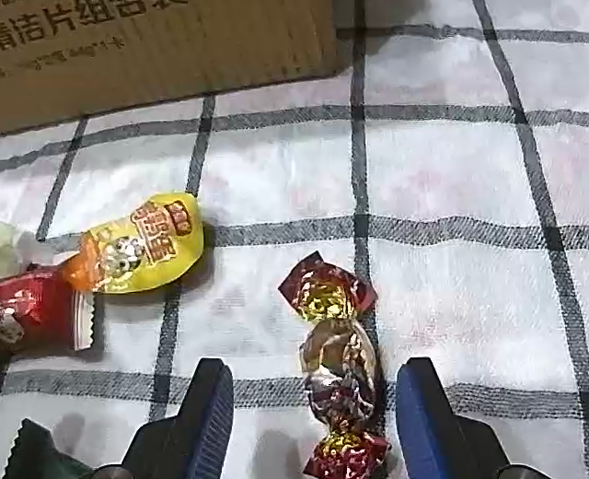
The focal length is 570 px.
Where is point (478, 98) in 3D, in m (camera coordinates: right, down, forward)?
(0.069, -0.053, 0.201)

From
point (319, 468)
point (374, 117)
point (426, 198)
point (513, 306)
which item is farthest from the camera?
point (374, 117)

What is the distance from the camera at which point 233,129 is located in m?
0.216

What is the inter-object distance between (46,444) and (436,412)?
0.359ft

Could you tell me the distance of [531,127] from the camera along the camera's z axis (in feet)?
0.615

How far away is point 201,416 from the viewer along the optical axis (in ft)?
0.307

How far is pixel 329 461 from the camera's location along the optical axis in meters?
0.125

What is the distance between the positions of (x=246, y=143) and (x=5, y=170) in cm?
11.7

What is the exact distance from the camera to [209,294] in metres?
0.175

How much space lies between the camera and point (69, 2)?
0.187 m

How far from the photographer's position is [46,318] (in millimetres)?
165

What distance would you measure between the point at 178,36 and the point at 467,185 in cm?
12.0

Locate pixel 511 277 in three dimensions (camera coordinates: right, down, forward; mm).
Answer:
(63, 11, 156)

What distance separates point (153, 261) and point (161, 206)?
2.0 centimetres

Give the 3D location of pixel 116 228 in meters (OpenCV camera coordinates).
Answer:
(-0.057, -0.003, 0.174)

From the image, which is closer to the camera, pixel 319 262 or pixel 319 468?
pixel 319 468

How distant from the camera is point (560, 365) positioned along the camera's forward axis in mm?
138

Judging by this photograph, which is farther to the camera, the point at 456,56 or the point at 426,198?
the point at 456,56

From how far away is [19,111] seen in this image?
0.235 meters

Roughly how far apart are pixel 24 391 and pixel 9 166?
0.378 ft

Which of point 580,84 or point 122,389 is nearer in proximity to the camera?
point 122,389

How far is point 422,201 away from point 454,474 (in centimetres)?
11.1

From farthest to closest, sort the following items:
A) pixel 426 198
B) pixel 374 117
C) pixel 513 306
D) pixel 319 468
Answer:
pixel 374 117 → pixel 426 198 → pixel 513 306 → pixel 319 468
